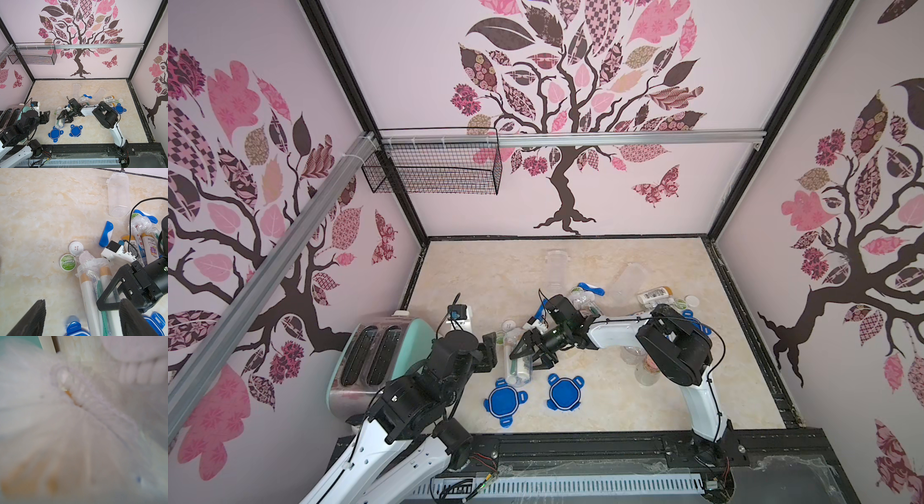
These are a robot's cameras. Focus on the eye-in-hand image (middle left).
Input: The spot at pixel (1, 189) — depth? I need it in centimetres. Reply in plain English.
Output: Looking through the camera, the spot at pixel (1, 189) is about 39.3 centimetres away.
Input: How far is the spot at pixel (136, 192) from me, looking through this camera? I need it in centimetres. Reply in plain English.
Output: Along the camera's viewing axis, the spot at pixel (136, 192) is 52.1 centimetres out.
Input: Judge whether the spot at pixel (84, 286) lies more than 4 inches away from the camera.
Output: Yes.
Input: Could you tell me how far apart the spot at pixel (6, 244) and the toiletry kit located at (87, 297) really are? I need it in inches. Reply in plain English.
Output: Between the spot at pixel (6, 244) and the toiletry kit located at (87, 297), the distance is 10.3 inches.
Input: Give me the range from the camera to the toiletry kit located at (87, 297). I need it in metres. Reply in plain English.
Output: From the viewpoint of this photo, the toiletry kit located at (87, 297) is 0.243 metres away.
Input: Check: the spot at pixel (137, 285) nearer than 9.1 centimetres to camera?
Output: No.
